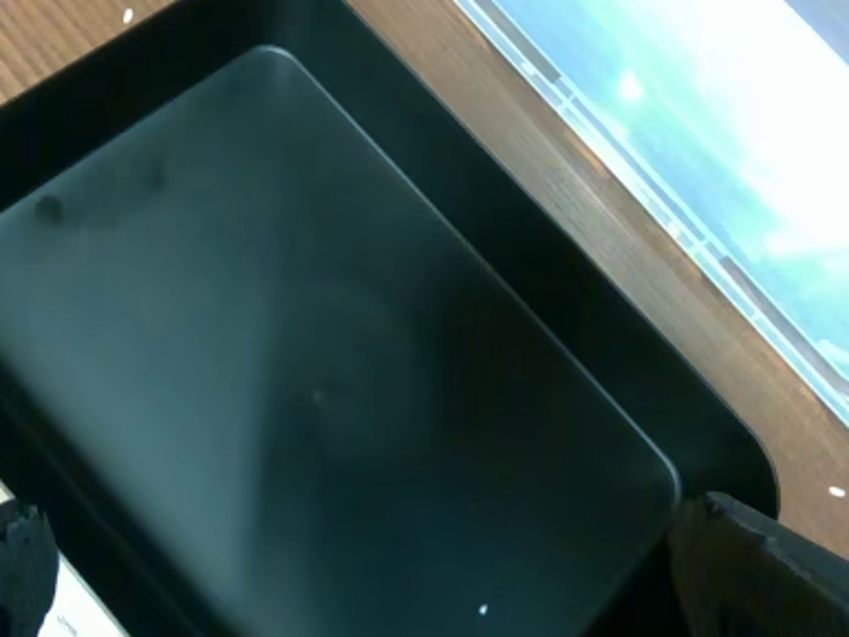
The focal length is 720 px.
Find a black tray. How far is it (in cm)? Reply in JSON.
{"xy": [272, 344], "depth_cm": 25.8}
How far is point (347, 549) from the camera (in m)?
0.242
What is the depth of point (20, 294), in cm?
24.6
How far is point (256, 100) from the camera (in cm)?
28.4
